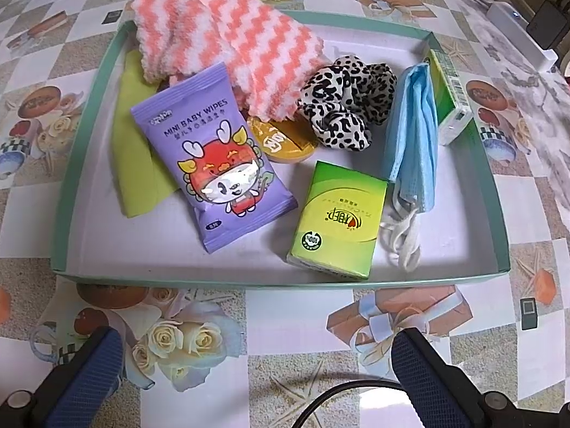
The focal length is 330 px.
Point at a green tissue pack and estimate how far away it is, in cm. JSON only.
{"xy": [340, 220], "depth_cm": 18.7}
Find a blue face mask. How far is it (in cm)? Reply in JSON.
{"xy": [413, 131], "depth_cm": 17.8}
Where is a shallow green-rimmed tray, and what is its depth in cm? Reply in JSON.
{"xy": [86, 120], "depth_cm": 21.8}
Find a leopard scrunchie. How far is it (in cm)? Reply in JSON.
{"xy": [344, 105], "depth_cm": 21.3}
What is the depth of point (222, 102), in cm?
18.5
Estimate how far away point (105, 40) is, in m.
0.285
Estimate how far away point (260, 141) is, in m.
0.214
